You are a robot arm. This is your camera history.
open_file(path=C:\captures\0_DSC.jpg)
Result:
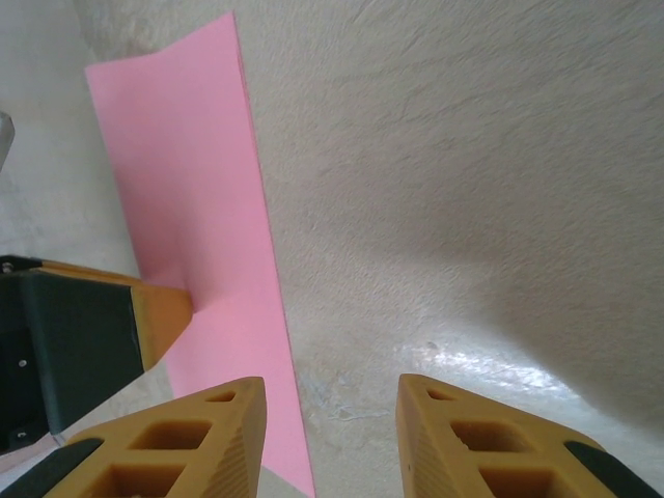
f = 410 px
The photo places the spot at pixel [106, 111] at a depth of 21.5 centimetres.
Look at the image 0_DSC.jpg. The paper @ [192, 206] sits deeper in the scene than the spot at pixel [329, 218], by 5.4 centimetres.
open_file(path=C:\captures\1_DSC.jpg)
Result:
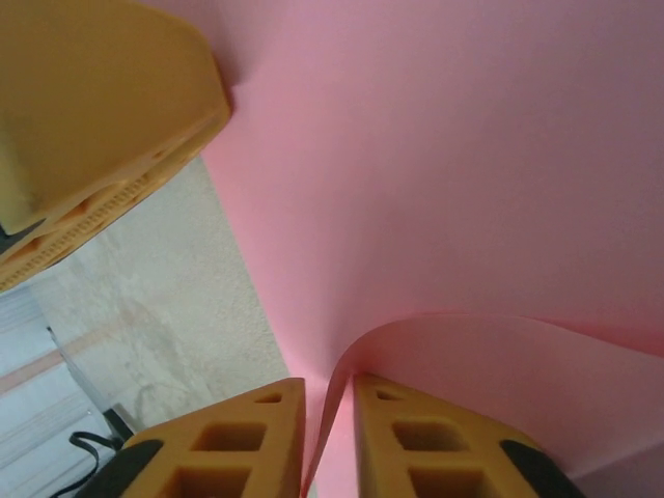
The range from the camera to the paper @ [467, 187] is 5.5 centimetres.
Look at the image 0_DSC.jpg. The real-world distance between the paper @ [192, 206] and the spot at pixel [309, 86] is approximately 8.9 centimetres.
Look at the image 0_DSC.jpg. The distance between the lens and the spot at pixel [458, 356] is 11.1 centimetres.
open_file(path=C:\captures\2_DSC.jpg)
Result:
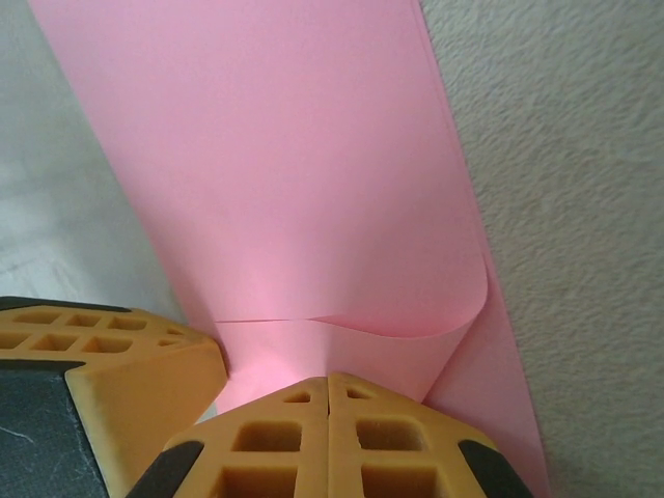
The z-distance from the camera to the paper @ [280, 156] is 7.3 centimetres.
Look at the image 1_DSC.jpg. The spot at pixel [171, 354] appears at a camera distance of 19.0 centimetres.
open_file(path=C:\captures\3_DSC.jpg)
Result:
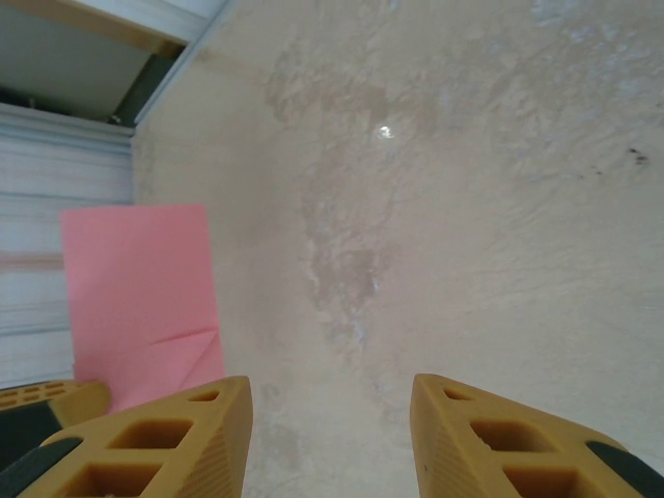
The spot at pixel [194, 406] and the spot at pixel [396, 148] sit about 26.2 centimetres from each other.
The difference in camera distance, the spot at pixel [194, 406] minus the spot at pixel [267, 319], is -35.4 centimetres.
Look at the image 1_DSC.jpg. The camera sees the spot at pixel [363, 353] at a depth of 8.6 centimetres.
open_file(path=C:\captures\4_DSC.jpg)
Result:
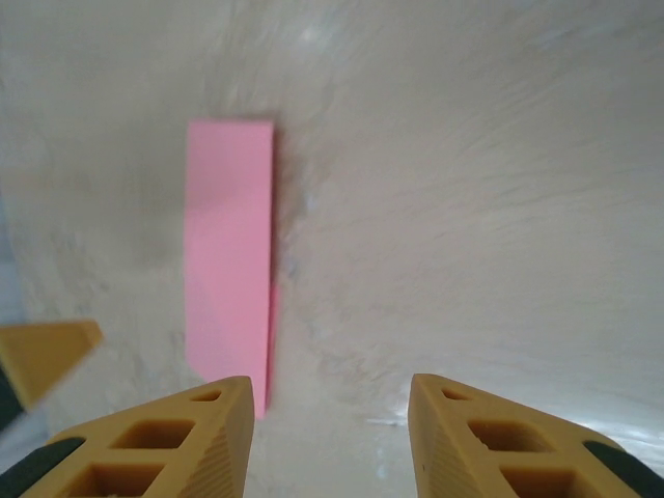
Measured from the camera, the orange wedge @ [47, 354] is 18.4 centimetres away.
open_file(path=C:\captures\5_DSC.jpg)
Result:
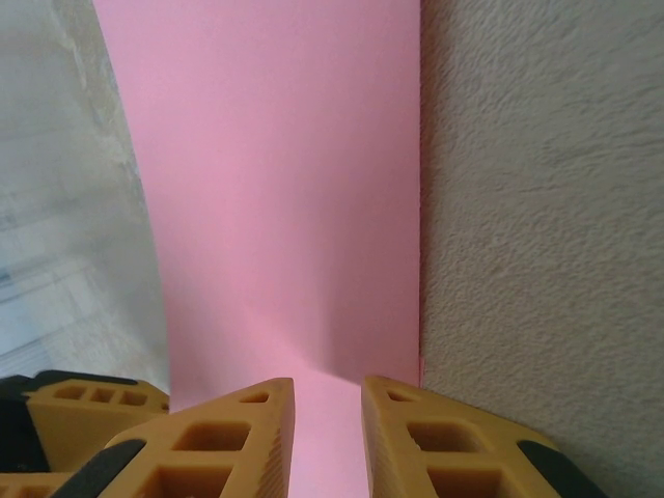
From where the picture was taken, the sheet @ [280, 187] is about 8.9 centimetres away.
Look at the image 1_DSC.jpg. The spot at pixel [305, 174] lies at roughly 7.6 centimetres from the camera.
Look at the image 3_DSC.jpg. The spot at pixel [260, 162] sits 44.2 centimetres from the camera.
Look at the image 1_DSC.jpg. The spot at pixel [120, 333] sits 24.9 centimetres from the camera.
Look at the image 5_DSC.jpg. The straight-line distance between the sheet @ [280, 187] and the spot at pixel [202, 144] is 2.9 centimetres.
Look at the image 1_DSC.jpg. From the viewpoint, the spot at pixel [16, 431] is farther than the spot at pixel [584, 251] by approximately 53.9 centimetres.
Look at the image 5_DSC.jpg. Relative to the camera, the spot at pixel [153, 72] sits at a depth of 10.6 centimetres.
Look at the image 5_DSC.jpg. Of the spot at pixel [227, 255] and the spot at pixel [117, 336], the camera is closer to the spot at pixel [227, 255].
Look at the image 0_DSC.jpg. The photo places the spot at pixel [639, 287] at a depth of 7.9 centimetres.
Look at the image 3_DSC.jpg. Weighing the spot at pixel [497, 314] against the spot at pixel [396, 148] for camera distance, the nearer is the spot at pixel [497, 314].
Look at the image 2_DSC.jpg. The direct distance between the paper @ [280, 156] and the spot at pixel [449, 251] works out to 3.4 centimetres.
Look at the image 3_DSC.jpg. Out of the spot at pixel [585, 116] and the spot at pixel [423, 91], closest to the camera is the spot at pixel [585, 116].
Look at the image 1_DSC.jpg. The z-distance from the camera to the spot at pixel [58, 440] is 63.1 centimetres.
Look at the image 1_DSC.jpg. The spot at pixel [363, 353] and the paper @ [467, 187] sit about 4.5 centimetres from each other.
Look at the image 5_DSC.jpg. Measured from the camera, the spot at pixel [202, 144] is 10.3 centimetres away.
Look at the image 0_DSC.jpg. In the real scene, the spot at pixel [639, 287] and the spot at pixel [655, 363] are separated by 1.6 centimetres, point to point.
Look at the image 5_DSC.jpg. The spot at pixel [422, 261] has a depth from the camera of 6.9 centimetres.
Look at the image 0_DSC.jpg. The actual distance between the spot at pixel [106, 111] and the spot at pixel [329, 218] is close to 15.9 centimetres.
